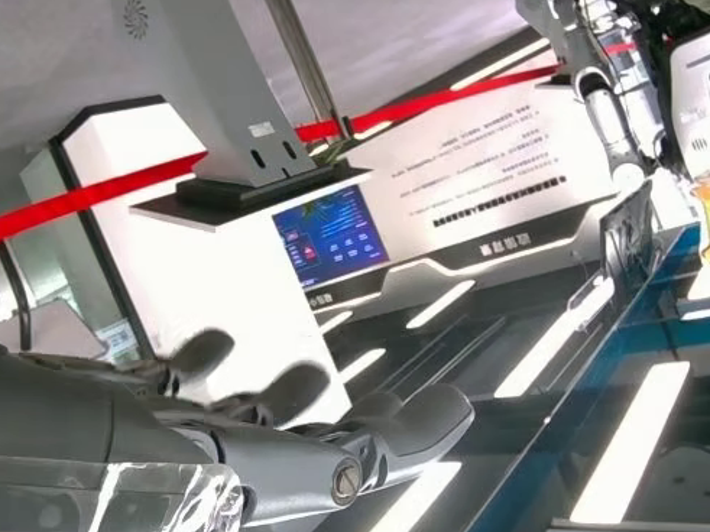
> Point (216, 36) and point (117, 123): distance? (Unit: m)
2.34 m.
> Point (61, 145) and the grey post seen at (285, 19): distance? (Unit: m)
2.27 m.
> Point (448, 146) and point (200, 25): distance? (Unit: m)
5.43 m.
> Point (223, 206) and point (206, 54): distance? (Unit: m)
0.35 m.
